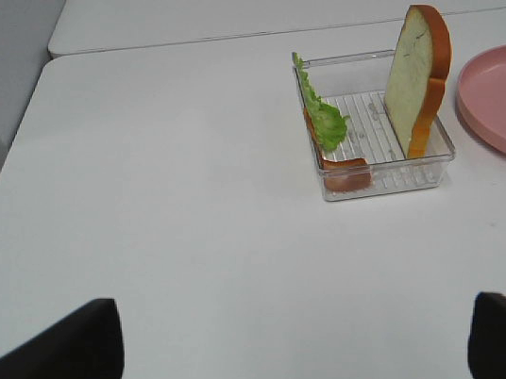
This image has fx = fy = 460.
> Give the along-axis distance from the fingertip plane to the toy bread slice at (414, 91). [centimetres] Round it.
38 cm
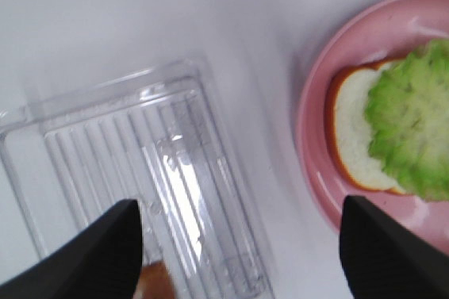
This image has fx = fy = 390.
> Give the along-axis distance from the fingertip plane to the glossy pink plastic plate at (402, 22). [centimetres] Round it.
20 cm
